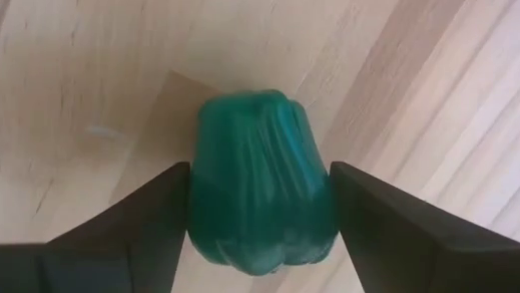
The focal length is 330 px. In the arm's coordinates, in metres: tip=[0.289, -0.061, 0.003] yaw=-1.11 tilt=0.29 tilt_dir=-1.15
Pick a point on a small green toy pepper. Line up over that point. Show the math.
Small green toy pepper: at (264, 188)
Where the gripper would land: (265, 170)
Gap right in the image ≈ -0.008 m
Gap up in the image ≈ 0.007 m (as if seen from straight overhead; perspective puts the point's pixel below the landing spot)
Image right, in the arm's axes = (cos(yaw), sin(yaw)) = (cos(-1.11), sin(-1.11)) = (0.445, -0.896)
Image up, in the arm's axes = (-sin(yaw), cos(yaw)) = (0.896, 0.445)
Move = gap right × image right + gap up × image up = -0.008 × (0.445, -0.896) + 0.007 × (0.896, 0.445) = (0.003, 0.010) m
Target = tip + move = (0.289, -0.061) + (0.003, 0.010) = (0.292, -0.051) m
Length of the move = √(0.003² + 0.010²) = 0.010 m
Lined up before moving (within 0.02 m)? 0.010 < 0.02, so yes
